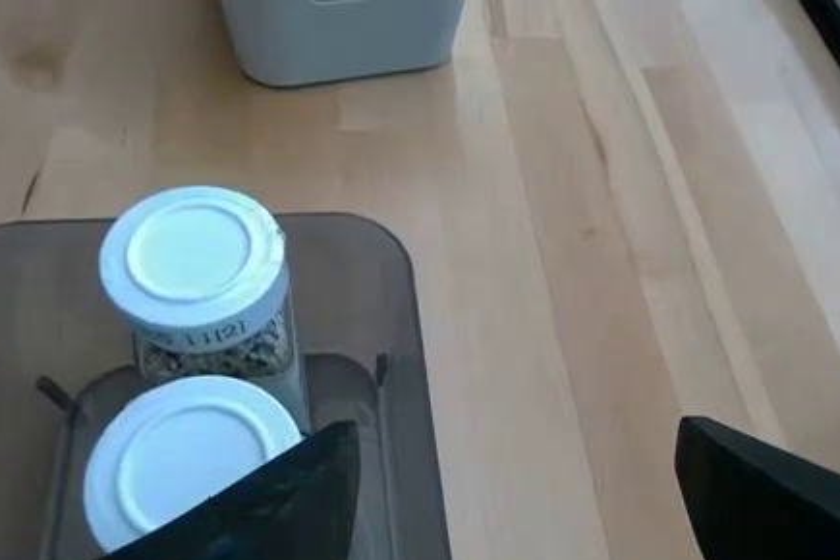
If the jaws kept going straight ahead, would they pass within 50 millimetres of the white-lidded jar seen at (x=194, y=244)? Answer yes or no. no
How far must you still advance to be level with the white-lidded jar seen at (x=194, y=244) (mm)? roughly 60 millimetres
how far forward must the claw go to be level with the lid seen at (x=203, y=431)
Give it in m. roughly 0.024 metres
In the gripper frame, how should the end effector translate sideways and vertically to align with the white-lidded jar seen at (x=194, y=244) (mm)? left: 75 millimetres, up: 24 millimetres
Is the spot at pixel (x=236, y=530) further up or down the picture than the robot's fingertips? down
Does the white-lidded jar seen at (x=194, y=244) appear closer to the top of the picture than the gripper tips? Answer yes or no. yes
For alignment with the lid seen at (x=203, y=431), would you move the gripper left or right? left
